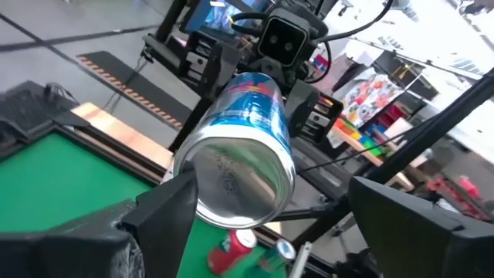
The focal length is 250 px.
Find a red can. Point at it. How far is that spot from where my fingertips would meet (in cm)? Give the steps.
Where the fingertips would meet: pixel (272, 185), depth ≈ 11.0 cm
Red can: pixel (235, 246), depth ≈ 55.0 cm
Ahead = object depth − fingertip depth = 55.0 − 11.0 = 44.0 cm
Right of the fingertips ≈ -3.9 cm
Down from the fingertips ≈ 21.3 cm
Straight-line distance = √(ahead² + right² + down²) = √(44.0² + (-3.9)² + 21.3²) = 49.0 cm
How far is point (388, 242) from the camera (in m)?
0.08
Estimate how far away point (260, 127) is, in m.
0.11
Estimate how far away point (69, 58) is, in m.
2.23
